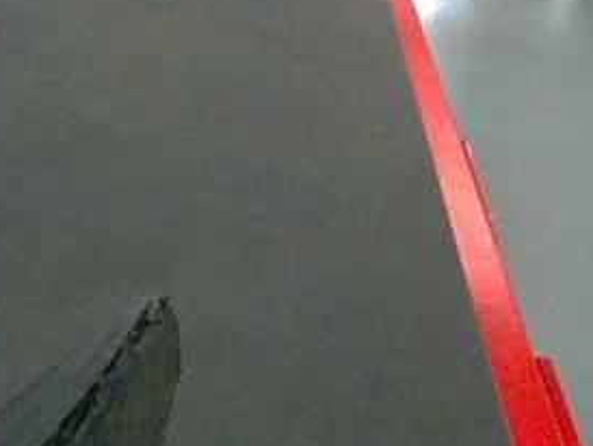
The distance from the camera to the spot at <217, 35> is eighty-three centimetres.
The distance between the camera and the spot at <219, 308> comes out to fifty centimetres.
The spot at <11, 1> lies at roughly eighty-four centimetres from the camera.
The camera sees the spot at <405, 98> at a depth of seventy-six centimetres.
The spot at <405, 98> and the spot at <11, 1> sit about thirty-eight centimetres from each other.
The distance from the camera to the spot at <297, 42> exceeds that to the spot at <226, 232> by twenty-eight centimetres.
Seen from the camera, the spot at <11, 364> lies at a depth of forty-four centimetres.
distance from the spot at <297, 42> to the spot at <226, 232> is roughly thirty-four centimetres
